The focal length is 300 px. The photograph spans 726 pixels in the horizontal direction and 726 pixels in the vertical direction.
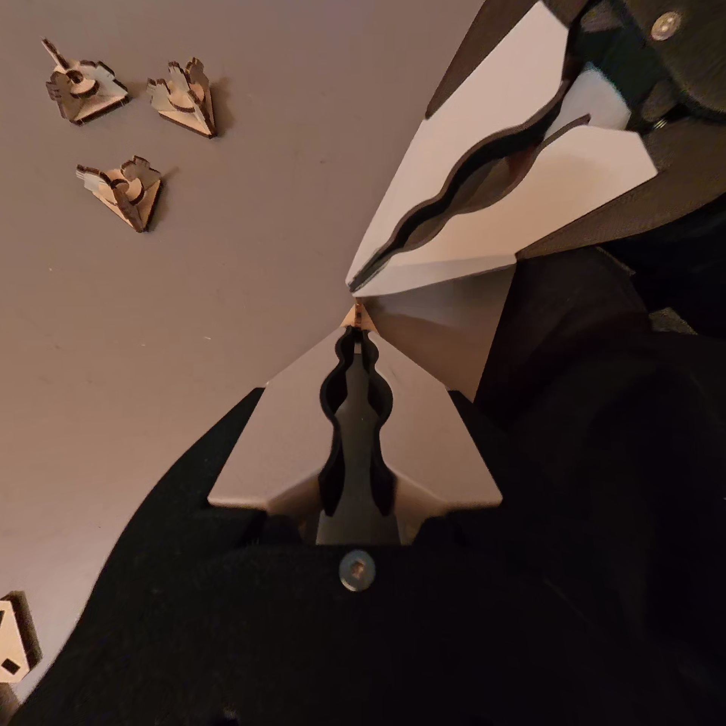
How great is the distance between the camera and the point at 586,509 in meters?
0.157

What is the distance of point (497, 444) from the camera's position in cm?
7.8

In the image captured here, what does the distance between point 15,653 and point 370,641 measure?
0.536 ft

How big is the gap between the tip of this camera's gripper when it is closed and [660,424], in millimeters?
162

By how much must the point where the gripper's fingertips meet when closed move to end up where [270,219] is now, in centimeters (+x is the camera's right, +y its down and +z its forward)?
(-4.8, -6.1, 0.7)

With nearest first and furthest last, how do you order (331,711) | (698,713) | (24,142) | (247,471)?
(331,711) < (247,471) < (698,713) < (24,142)

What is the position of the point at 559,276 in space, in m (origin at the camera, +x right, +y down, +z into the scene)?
(0.142, -0.062, 0.219)

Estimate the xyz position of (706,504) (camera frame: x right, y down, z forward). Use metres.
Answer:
(0.149, 0.061, 0.132)

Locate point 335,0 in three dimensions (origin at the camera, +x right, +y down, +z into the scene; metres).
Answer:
(-0.017, -0.224, 0.188)

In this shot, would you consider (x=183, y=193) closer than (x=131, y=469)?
No

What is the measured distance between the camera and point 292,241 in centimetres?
16.0

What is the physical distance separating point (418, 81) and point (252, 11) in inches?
4.07

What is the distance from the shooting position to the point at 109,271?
0.467 feet

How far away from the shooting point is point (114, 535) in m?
0.127

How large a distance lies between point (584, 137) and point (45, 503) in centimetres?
23.5

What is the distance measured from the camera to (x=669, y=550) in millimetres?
134

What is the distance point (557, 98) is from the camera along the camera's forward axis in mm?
92

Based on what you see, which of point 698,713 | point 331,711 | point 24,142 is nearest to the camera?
point 331,711

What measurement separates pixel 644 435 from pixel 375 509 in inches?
5.77

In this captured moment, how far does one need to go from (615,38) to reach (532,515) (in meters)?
0.133

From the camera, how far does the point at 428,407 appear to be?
8.9 centimetres

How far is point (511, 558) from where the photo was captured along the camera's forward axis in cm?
5.6

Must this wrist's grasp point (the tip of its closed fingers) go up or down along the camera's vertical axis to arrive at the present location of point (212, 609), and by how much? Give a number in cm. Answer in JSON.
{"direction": "down", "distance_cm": 5.1}

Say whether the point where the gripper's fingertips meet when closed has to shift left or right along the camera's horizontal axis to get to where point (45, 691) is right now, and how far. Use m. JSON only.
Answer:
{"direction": "left", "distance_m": 0.043}

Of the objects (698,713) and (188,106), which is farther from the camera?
(188,106)

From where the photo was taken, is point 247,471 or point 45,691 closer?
point 45,691

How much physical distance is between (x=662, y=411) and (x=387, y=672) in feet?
0.648
